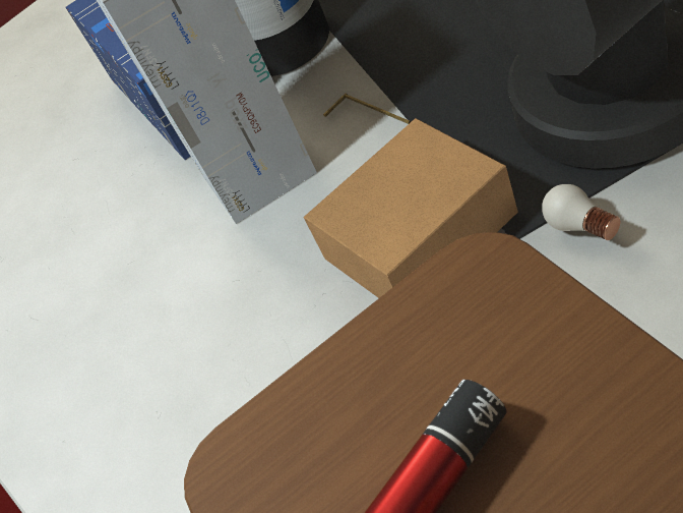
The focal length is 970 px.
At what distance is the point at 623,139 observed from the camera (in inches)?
24.77

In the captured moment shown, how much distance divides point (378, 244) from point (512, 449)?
30.3 cm

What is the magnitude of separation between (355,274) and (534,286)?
0.298m

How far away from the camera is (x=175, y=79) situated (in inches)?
25.20

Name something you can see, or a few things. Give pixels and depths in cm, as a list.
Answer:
- hex key [365,104]: 77.2 cm
- bulb [577,213]: 60.9 cm
- box [410,207]: 62.4 cm

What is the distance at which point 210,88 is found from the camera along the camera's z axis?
65.7cm

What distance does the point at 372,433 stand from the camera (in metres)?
0.340

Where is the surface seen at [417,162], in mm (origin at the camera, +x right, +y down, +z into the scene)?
(51, -63, 648)

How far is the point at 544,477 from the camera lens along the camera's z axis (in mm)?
310

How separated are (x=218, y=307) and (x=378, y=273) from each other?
0.468 ft

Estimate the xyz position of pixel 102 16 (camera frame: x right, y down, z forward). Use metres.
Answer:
(-0.203, -0.203, 0.821)

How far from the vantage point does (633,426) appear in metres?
0.311

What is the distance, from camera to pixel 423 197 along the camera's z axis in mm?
626

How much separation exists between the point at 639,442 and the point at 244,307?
410 millimetres

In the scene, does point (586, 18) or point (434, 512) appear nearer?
point (434, 512)

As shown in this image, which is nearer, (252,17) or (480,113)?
(480,113)

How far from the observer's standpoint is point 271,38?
0.807 metres

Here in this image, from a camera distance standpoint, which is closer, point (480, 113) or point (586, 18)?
point (586, 18)
